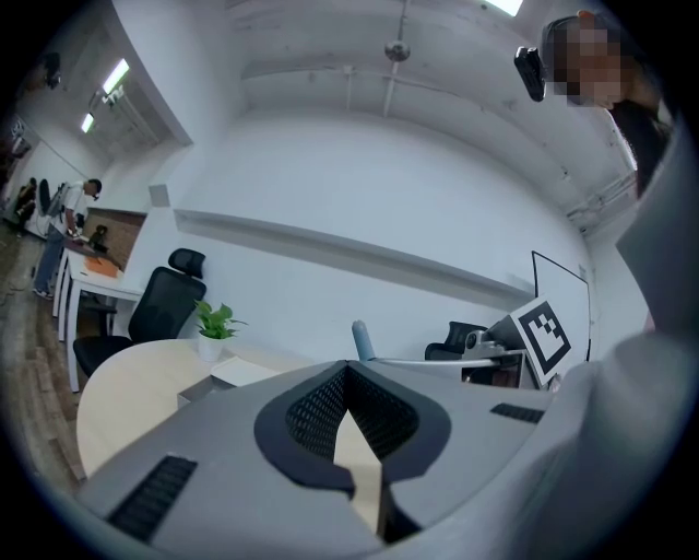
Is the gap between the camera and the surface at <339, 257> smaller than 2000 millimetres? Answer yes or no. Yes.
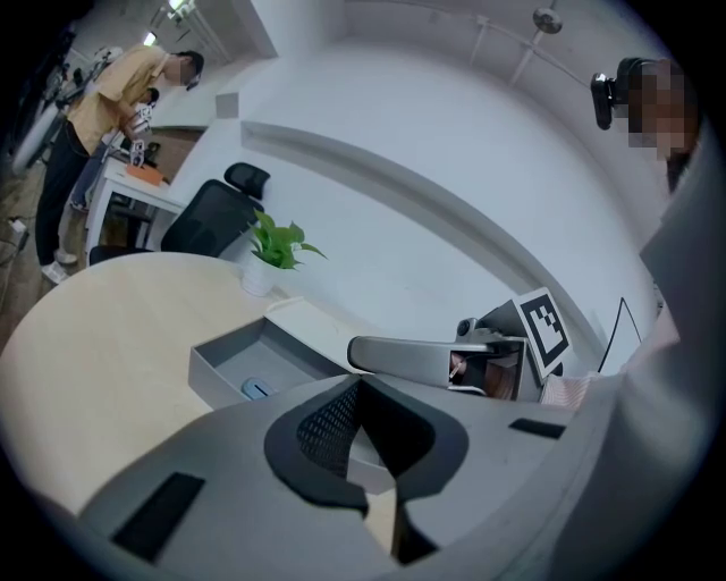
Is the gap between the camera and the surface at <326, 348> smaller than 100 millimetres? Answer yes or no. No.
